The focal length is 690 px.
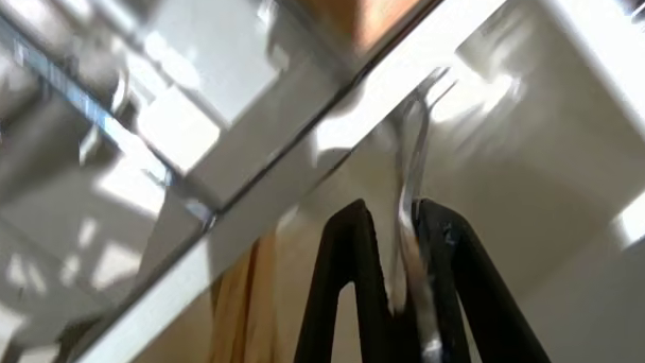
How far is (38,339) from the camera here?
80.9 centimetres

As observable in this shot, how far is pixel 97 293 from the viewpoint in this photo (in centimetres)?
80.8

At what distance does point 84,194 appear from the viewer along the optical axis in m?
0.792

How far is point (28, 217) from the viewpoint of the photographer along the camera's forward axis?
0.790 metres

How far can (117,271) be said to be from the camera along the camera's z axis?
807 millimetres

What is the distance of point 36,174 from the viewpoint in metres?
0.786

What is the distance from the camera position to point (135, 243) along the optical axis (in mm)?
807

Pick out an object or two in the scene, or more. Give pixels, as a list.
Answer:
- fork (415, 183)

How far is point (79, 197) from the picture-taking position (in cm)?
79.2

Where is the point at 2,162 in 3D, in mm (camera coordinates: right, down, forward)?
(-354, -19, 783)
